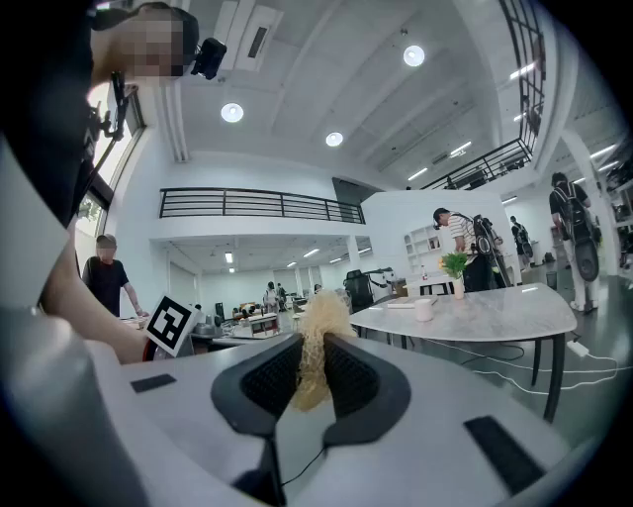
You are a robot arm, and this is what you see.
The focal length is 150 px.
Operator: Find the real distance, not the image one, between the spot at pixel (251, 168) and the cup located at (423, 311). Report lengths in m.
Robot: 4.48 metres
Operator: Give an estimate of the distance between the spot at pixel (312, 269) and the spot at pixel (312, 184). Report lengths in m.
Robot: 2.97 metres
Operator: Quick check: how far is the spot at pixel (333, 218) from the spot at pixel (439, 159) in m?
Robot: 4.88 metres
Operator: What distance is there between the spot at pixel (380, 248) and the spot at pixel (375, 196) in m?
Robot: 1.67 metres
Operator: What's the depth to the cup located at (423, 311) in m?
Robot: 0.55 metres
Operator: Give me the depth of the spot at pixel (312, 184). Report lengths in m.
Robot: 4.28 metres
